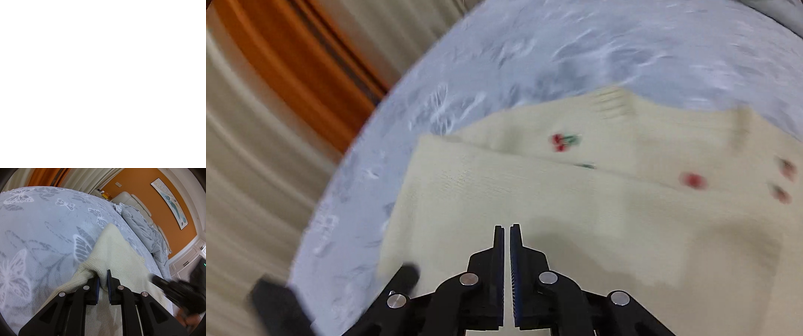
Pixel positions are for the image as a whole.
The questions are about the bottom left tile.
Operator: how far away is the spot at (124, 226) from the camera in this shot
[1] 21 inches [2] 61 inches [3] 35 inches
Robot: 1
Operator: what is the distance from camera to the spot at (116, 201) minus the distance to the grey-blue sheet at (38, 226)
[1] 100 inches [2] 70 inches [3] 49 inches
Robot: 3
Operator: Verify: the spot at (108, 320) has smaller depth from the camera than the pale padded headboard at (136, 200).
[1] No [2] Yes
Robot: 2
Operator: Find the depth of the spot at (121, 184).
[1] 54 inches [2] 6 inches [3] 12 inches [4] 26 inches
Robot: 1
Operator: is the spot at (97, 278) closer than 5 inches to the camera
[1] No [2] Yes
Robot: 2
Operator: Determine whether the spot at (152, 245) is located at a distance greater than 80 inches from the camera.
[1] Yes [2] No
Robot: 2
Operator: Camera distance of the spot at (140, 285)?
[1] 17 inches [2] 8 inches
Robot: 2
